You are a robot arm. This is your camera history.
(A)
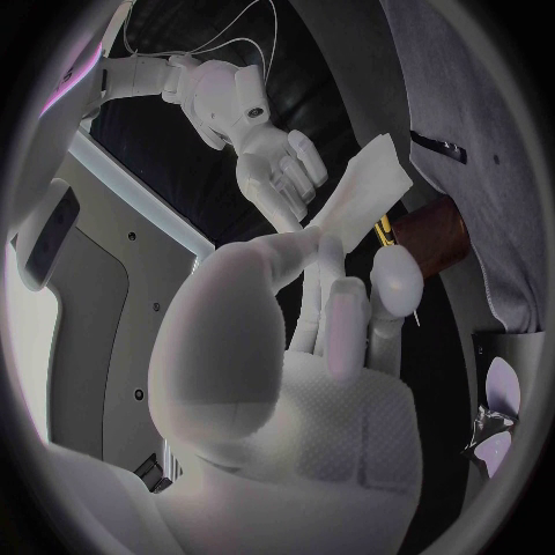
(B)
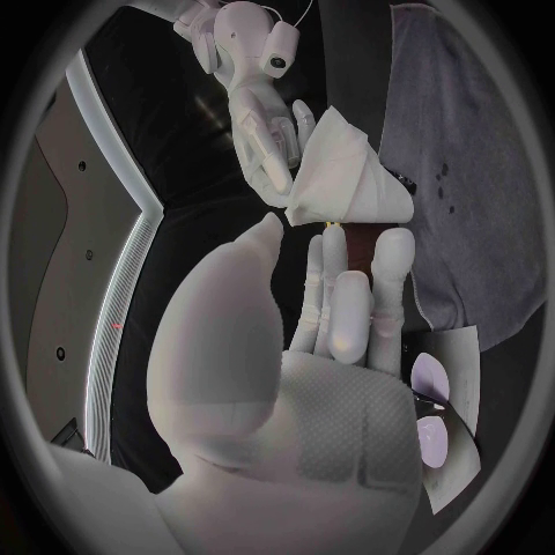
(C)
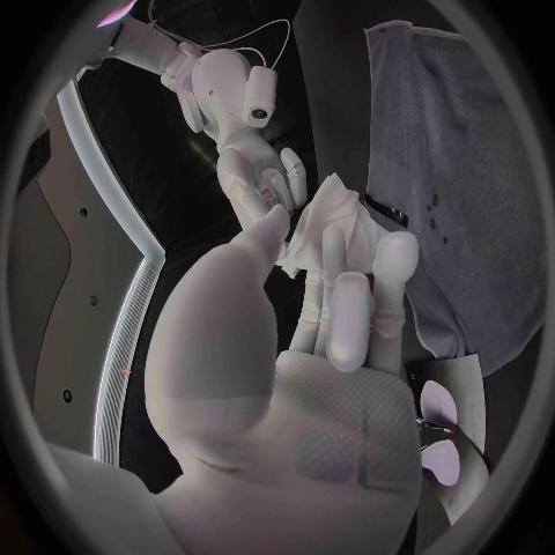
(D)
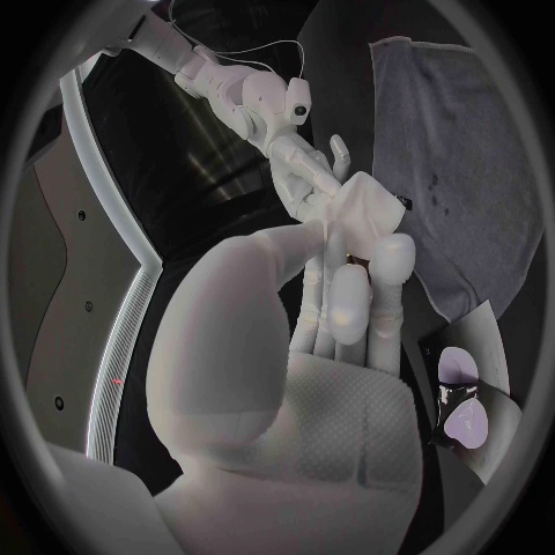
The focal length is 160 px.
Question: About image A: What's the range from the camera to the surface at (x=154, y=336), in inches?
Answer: 39.8 inches

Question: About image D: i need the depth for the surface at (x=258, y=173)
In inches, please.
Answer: 35.6 inches

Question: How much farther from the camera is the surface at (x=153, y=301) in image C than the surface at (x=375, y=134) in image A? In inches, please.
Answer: 27.9 inches

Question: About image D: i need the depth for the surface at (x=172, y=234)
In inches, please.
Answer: 41.5 inches

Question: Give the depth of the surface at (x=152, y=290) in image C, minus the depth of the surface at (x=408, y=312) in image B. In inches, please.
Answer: 32.5 inches

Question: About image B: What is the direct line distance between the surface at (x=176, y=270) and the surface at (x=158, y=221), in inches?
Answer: 20.6 inches

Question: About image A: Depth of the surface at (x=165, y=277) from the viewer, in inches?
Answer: 44.1 inches

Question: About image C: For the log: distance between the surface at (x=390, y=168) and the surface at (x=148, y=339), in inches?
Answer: 55.9 inches

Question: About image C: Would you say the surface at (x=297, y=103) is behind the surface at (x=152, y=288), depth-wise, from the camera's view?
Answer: no

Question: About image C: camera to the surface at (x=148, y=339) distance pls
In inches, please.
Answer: 34.8 inches

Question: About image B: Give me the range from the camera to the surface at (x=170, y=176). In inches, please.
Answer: 37.0 inches

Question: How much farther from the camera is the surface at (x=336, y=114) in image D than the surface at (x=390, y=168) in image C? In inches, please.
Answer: 5.7 inches

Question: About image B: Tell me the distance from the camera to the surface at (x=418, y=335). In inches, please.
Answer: 7.3 inches

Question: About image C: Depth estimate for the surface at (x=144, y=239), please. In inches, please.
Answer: 39.4 inches

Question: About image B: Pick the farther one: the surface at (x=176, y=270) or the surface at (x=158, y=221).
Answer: the surface at (x=158, y=221)

